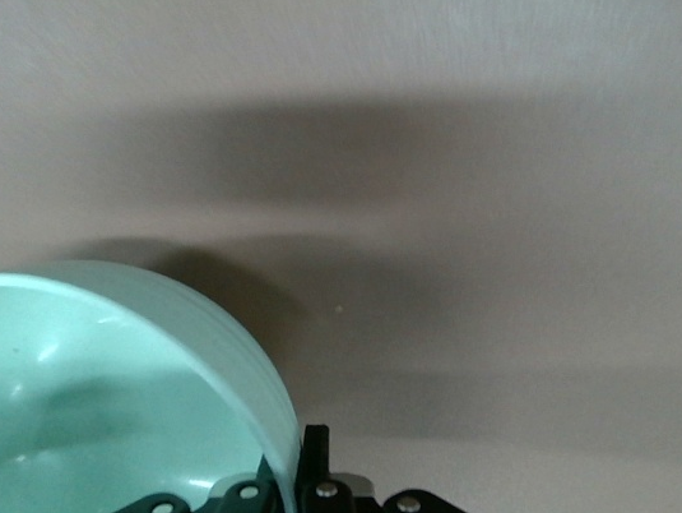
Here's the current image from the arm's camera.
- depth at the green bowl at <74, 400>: 17.9 centimeters
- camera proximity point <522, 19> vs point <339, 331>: point <522, 19>
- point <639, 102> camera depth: 13.7 centimeters
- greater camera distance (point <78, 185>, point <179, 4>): point <78, 185>
